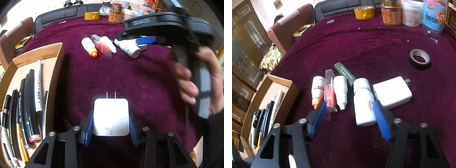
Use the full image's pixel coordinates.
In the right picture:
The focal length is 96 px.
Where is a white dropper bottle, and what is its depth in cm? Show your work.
Pixel: (341, 91)
Endpoints: (339, 75), (342, 110)
Span in pixels = √((342 − 339)² + (110 − 75)²) = 35 px
True span ≈ 6.7 cm
Depth = focal length × true span ÷ span in pixels = 96 × 6.7 ÷ 35 = 18.4 cm
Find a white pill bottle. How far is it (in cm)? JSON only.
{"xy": [363, 102], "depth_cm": 14.0}
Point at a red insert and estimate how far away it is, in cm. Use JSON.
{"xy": [330, 92], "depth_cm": 17.8}
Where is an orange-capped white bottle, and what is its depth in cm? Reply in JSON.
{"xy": [317, 91], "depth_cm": 18.5}
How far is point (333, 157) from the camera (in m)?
0.118
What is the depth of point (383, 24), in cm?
33.8
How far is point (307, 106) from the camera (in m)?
0.195
